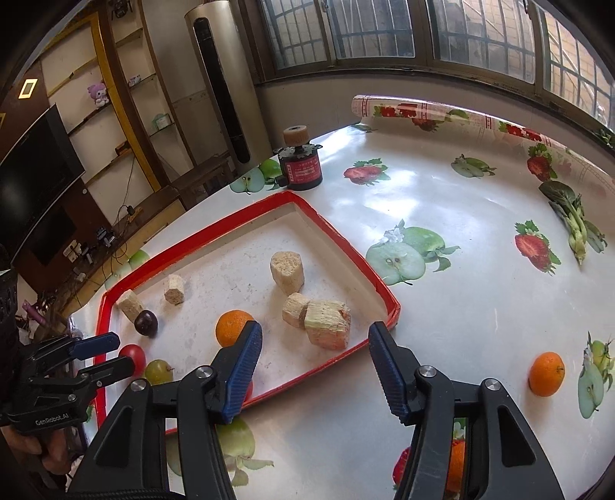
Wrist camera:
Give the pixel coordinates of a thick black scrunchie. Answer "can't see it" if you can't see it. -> can't see it
Depth to the beige chunk at pixel [326, 324], please. [cm] Just the number. Answer "can't see it" if you can't see it. -> 15.5
Pixel [169, 206] — depth, in cm? Just the number. -> 146.5
Quick sanity check: pixel [258, 161] more than 300 cm out from the camera? Answer yes or no. -> No.
